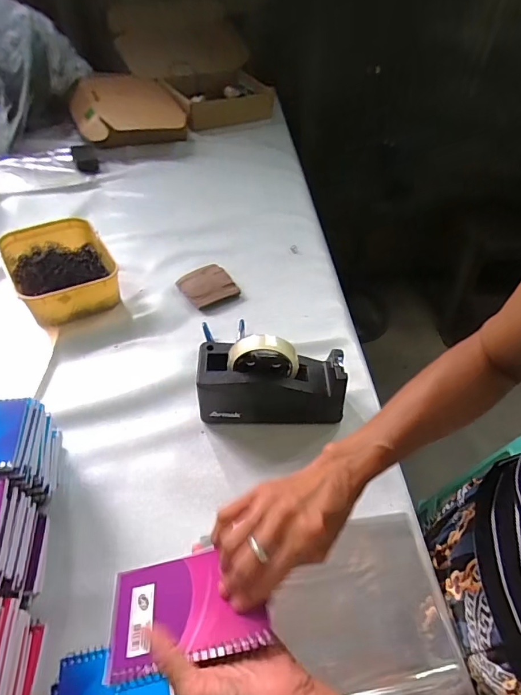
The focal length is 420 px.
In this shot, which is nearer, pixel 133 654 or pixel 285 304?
pixel 133 654

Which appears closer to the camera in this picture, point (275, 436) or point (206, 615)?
point (206, 615)

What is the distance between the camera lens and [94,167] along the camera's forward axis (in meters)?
1.095

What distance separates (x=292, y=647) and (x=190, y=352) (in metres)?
0.434

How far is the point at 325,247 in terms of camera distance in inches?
36.47

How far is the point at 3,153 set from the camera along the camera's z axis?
1.142 m

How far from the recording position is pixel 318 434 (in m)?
0.598

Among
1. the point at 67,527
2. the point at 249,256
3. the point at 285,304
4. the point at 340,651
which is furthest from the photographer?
the point at 249,256

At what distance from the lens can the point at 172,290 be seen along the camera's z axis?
2.612 feet

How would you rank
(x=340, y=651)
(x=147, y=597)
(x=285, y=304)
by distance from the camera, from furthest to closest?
(x=285, y=304)
(x=340, y=651)
(x=147, y=597)

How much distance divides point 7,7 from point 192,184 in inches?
25.20

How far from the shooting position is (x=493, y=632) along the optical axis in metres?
0.334

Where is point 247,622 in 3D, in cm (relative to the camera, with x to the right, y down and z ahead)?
(-1.0, 20.1, 29.3)

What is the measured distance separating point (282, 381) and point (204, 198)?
621 mm

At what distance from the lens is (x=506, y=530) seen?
35.6 cm

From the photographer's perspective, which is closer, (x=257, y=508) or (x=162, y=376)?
(x=257, y=508)

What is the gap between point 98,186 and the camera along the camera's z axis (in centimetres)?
106.4

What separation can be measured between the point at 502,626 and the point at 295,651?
0.208 meters

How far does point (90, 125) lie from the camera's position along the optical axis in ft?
3.854

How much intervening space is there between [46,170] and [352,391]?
929 mm

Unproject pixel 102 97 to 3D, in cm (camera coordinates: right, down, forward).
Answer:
(-43.6, -68.9, 124.6)

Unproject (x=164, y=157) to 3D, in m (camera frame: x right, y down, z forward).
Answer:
(-0.270, -0.533, 1.253)

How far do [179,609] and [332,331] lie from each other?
20.71 inches
